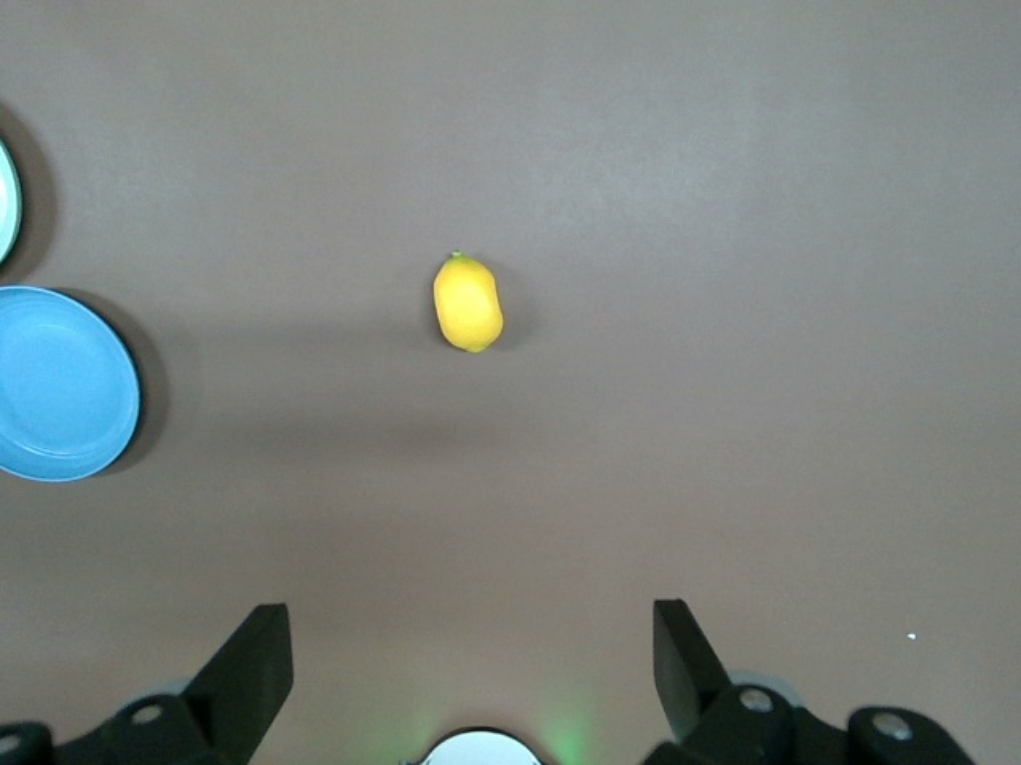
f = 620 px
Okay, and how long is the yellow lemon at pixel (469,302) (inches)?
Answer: 3.7in.
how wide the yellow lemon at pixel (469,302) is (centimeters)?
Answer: 5.8cm.
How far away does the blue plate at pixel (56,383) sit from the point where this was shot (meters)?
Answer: 0.607m.
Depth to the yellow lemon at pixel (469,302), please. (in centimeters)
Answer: 53.5cm.
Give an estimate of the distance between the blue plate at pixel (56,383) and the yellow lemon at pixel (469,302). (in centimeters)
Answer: 42.8cm.
